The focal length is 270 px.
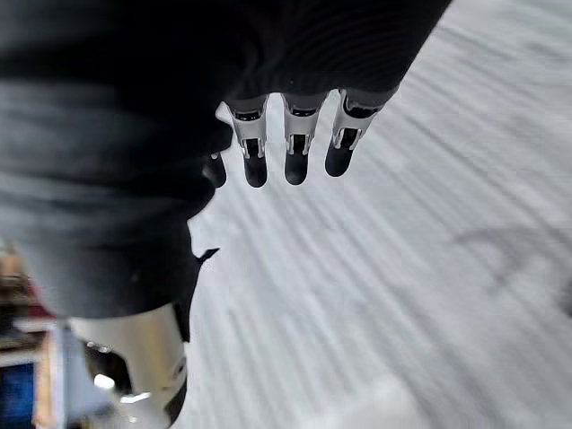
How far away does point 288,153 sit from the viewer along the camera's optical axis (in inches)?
6.33

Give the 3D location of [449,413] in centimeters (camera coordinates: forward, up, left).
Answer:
(49.6, -37.0, -30.3)

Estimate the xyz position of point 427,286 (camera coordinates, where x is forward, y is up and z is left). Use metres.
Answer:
(0.551, -0.146, -0.285)

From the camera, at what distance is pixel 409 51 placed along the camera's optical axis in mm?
68

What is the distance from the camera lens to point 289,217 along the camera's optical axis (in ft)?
2.76

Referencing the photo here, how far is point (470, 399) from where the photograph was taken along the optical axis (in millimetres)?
482

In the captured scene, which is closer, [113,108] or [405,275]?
[113,108]

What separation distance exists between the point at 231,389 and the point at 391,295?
2.319 ft

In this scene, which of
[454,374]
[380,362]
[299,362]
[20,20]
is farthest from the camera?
[299,362]

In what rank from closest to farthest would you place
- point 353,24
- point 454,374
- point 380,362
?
point 353,24 < point 454,374 < point 380,362

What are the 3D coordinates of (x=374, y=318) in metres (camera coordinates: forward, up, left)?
(0.614, -0.236, -0.201)

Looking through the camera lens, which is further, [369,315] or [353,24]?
[369,315]

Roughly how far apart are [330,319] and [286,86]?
70.3 cm

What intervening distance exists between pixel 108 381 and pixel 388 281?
2.000ft

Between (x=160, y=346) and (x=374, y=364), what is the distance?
652 millimetres

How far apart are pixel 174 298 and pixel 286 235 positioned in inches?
30.52

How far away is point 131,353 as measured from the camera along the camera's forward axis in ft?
0.21

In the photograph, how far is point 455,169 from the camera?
0.55 m

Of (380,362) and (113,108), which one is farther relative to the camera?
(380,362)

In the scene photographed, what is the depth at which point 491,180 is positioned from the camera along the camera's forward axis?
50.7cm

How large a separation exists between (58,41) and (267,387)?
962 mm

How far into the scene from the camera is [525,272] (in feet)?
1.49

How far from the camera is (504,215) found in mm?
486
